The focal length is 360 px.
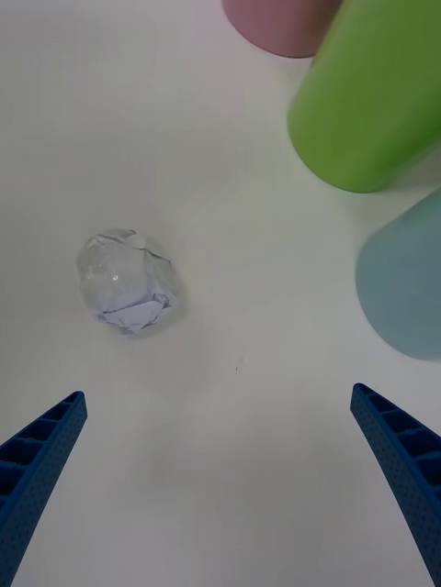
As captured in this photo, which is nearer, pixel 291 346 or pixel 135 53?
pixel 291 346

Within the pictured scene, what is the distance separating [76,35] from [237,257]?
281 mm

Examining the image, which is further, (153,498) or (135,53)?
(135,53)

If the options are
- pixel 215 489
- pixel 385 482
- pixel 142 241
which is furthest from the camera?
pixel 385 482

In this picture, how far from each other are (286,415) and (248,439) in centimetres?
3.9

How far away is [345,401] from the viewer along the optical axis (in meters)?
0.33

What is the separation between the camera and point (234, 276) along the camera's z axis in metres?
0.34

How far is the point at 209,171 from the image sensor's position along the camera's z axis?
0.36m

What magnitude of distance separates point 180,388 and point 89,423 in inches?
2.97

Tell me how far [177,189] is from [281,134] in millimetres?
137

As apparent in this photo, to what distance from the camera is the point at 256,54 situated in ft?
1.34

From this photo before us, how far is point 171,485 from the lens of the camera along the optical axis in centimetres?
28.1

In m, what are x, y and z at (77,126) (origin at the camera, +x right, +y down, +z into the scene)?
(-0.131, -0.161, 0.338)

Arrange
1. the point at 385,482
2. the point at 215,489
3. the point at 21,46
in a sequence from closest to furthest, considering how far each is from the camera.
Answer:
the point at 215,489
the point at 385,482
the point at 21,46

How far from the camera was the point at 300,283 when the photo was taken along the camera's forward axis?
1.146 ft

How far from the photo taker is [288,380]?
32.3 centimetres

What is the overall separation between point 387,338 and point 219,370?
0.17 metres

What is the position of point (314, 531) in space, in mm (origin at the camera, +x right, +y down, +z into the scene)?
(81, 196, 296)

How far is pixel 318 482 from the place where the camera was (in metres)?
0.31

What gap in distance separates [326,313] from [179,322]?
5.59 inches

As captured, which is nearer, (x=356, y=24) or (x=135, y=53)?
(x=356, y=24)

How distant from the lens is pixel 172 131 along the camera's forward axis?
0.36 metres

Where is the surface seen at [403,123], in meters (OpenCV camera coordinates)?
(0.155, -0.143, 0.295)
